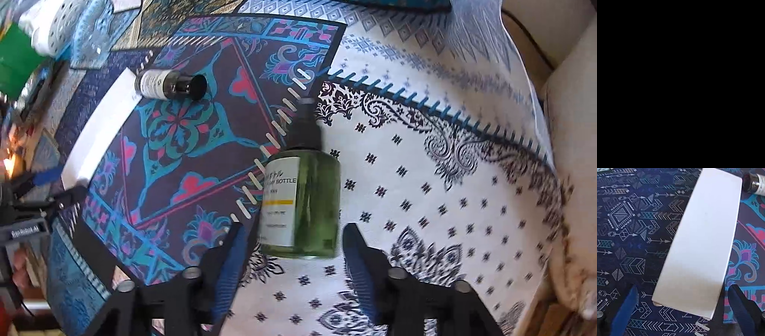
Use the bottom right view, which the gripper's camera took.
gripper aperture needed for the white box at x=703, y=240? 1.9 in
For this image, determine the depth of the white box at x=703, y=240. 4.5 in
